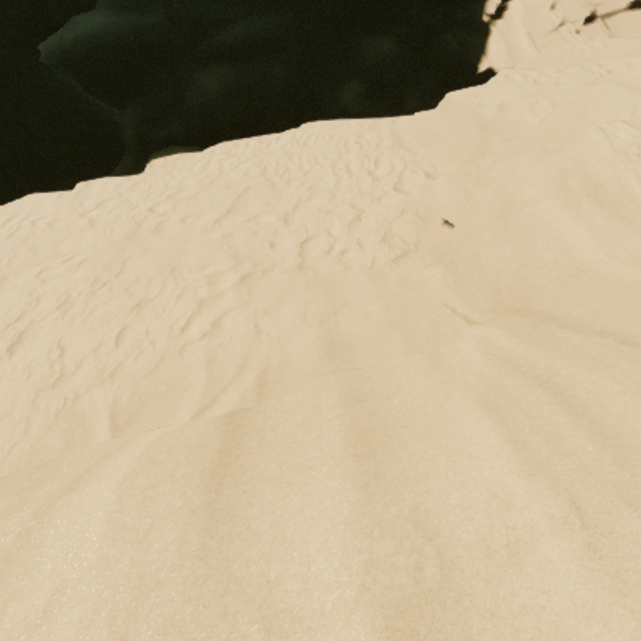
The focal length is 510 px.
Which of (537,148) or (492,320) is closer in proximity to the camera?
(492,320)

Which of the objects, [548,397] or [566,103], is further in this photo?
[566,103]

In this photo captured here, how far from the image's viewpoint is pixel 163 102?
1613 cm

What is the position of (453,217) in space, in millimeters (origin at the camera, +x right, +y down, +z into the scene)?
(1904, -1463, 7047)

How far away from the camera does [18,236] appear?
33.1 feet

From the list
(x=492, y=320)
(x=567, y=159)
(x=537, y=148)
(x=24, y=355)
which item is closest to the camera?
(x=492, y=320)

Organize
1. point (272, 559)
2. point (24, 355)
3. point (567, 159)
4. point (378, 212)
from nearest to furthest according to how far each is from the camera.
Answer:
point (272, 559) → point (567, 159) → point (24, 355) → point (378, 212)

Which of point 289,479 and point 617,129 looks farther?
point 617,129

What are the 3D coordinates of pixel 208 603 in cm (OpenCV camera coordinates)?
(-40, 104, 200)

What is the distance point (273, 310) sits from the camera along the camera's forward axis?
6606 millimetres

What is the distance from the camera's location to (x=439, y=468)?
2.13m

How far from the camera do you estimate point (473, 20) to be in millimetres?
15974

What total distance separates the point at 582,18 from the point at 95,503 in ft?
63.5

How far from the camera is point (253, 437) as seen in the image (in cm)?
283

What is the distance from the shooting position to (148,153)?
16.3m

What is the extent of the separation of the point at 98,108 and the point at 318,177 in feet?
48.8

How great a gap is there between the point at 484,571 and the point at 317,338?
14.1ft

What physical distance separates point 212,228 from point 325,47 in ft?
36.4

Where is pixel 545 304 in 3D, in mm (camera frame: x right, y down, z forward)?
(1739, -128, 3802)

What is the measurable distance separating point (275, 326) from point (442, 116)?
6643mm

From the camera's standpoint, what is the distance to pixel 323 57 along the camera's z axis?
1683 centimetres

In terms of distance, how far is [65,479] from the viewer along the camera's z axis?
310cm

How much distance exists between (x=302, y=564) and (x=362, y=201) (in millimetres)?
7615
